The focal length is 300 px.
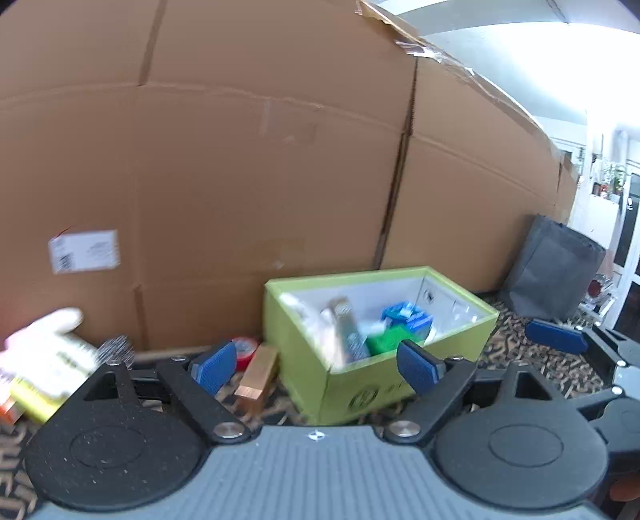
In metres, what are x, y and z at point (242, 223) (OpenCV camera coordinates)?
(-0.081, -0.052, 0.319)

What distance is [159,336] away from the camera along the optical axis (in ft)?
1.05

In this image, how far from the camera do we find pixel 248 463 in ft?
0.16

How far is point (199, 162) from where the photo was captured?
0.883 feet

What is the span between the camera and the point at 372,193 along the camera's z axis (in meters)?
0.39

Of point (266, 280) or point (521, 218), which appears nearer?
point (266, 280)

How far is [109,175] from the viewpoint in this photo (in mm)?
228

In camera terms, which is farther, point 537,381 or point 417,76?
point 417,76

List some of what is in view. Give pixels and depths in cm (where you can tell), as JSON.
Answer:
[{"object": "lime-green box", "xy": [303, 359], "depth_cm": 27.1}, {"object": "steel scrubber", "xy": [117, 347], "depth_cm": 25.8}, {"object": "clear tube case", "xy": [345, 337]}, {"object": "red tape roll", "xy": [245, 351], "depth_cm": 33.6}, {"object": "green carton", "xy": [386, 341], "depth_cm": 32.9}, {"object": "grey bag", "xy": [556, 272], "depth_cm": 51.2}]

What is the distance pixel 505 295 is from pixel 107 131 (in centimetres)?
80.0

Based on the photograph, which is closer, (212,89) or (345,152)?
(212,89)

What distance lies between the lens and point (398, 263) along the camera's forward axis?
456mm

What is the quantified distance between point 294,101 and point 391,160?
161 millimetres

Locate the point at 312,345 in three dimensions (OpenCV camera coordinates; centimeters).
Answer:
(-0.3, 6.4, 25.3)

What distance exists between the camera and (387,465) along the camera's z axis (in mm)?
47

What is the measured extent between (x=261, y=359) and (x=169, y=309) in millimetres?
123

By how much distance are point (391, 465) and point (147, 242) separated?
304 millimetres

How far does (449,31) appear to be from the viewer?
4.375ft
